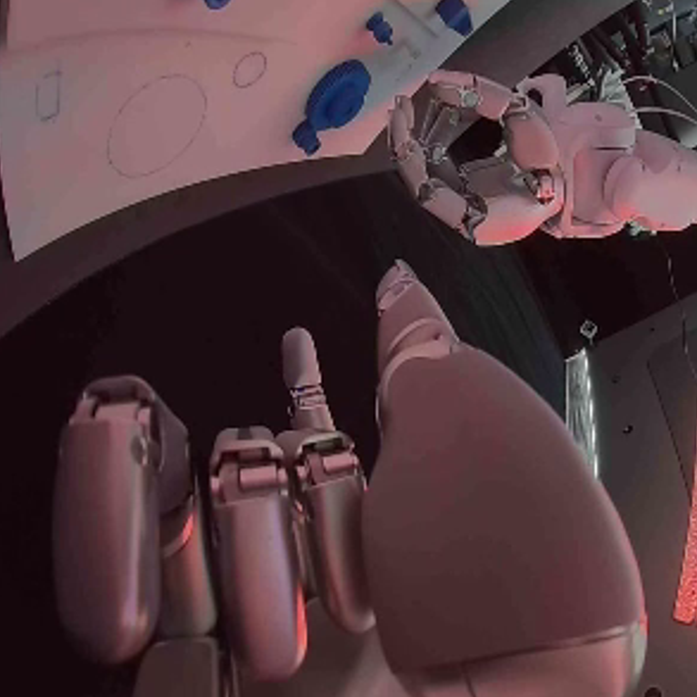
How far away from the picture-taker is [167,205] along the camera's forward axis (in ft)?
0.746

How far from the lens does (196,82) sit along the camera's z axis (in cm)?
15.3

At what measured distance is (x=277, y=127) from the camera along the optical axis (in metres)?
0.247

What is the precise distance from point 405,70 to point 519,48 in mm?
277

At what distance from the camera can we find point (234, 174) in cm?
26.7

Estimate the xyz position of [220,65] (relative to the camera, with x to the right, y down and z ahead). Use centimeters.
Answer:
(-7.6, -13.0, 15.4)

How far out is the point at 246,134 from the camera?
0.227m

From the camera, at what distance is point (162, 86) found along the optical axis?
13.9 centimetres

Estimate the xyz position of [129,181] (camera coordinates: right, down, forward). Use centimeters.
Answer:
(-14.2, -8.8, 17.5)

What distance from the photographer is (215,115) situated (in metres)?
0.187

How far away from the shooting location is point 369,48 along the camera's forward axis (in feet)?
0.737

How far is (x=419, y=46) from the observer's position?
0.259m

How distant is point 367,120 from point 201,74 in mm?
233

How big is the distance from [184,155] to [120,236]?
6.9 cm

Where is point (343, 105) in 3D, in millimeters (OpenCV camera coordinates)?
(-8, -166, 249)

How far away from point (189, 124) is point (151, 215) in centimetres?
7.2
